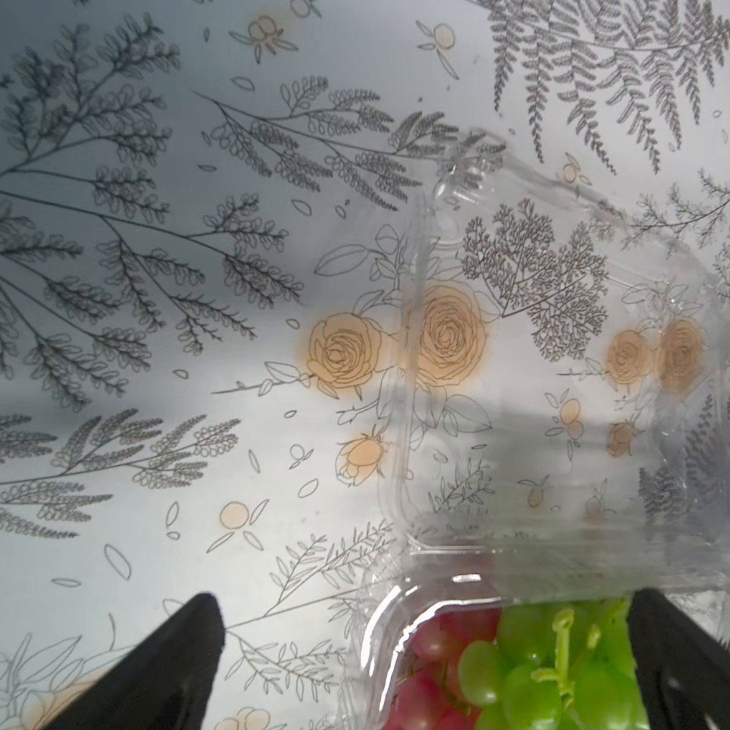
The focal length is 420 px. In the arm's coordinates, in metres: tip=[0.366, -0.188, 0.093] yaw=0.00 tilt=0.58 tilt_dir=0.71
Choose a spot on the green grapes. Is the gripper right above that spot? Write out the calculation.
Green grapes: at (546, 686)
Going straight down, the gripper lands at: (334, 493)
Error right in the picture ~ 0.049 m
Error up in the picture ~ -0.045 m
Picture right, in the arm's axes = (cos(yaw), sin(yaw)) = (cos(0.00), sin(0.00)) = (1.000, 0.000)
Picture up, in the arm's axes = (-sin(yaw), cos(yaw)) = (0.000, 1.000)
Move = error right * picture right + error up * picture up = 0.049 * (1.000, 0.000) + (-0.045) * (0.000, 1.000) = (0.049, -0.045) m
New position = tip + move = (0.366, -0.188) + (0.049, -0.045) = (0.415, -0.233) m
Length of the move = sqrt(0.049**2 + (-0.045)**2) = 0.067 m
Lined up (within 0.02 m)? 0.067 >= 0.02, so no
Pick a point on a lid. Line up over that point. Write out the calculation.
Lid: at (560, 388)
Going straight down, the gripper lands at: (334, 493)
Error right in the picture ~ 0.108 m
Error up in the picture ~ 0.032 m
Picture right, in the arm's axes = (cos(yaw), sin(yaw)) = (cos(0.00), sin(0.00)) = (1.000, 0.000)
Picture up, in the arm's axes = (-sin(yaw), cos(yaw)) = (0.000, 1.000)
Move = error right * picture right + error up * picture up = 0.108 * (1.000, 0.000) + 0.032 * (0.000, 1.000) = (0.108, 0.032) m
New position = tip + move = (0.366, -0.188) + (0.108, 0.032) = (0.474, -0.156) m
Length of the move = sqrt(0.108**2 + 0.032**2) = 0.113 m
Lined up before moving (within 0.02 m)? 0.113 >= 0.02, so no
